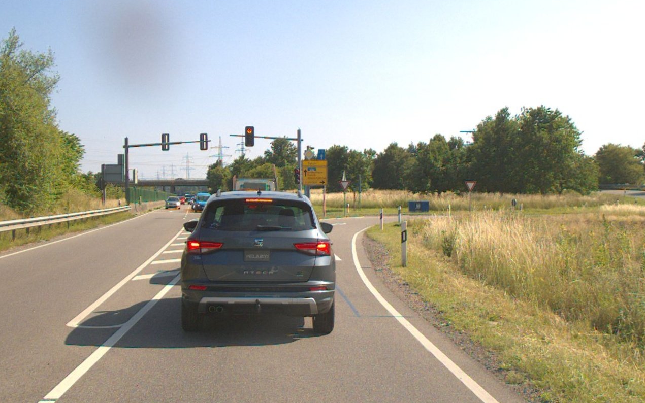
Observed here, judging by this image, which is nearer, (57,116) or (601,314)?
(601,314)

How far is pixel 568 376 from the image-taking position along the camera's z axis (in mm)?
7289

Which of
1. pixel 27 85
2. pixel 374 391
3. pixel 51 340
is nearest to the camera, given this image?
pixel 374 391

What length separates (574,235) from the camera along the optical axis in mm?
18403

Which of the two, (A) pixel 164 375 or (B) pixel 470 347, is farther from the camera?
(B) pixel 470 347

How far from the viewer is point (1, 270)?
673 inches

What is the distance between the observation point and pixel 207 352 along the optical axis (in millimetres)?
8266

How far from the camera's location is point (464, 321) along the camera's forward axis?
10712 mm

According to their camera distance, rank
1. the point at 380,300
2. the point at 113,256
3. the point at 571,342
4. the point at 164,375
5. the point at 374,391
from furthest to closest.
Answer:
the point at 113,256 → the point at 380,300 → the point at 571,342 → the point at 164,375 → the point at 374,391

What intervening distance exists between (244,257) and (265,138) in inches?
2017

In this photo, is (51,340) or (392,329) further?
(392,329)

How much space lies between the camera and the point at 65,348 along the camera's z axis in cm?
831

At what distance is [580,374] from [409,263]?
12.6 m

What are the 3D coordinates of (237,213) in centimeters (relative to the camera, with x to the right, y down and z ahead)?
(-94, 12, 901)

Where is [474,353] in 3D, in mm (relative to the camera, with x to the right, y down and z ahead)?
(1607, 1532, 8778)

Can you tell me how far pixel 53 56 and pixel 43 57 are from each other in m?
0.42

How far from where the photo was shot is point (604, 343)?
31.1 feet

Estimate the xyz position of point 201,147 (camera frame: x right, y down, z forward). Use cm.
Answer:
(-1042, -444, 7031)

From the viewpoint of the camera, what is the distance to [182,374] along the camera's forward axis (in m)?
7.13

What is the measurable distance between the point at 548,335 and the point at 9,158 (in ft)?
108

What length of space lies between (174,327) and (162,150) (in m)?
61.6

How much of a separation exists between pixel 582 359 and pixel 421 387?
1993 mm

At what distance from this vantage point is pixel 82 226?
38297 millimetres
